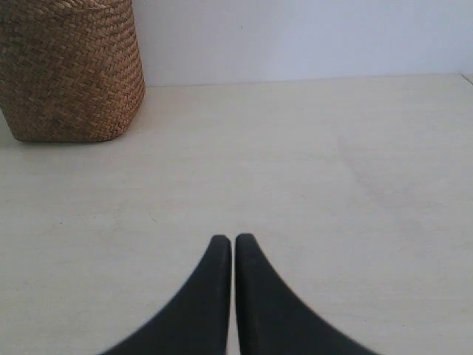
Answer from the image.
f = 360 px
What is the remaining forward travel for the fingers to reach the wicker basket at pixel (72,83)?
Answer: Close to 37.3 cm.
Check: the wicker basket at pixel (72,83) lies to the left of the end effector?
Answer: Yes.
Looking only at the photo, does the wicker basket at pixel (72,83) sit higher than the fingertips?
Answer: Yes.
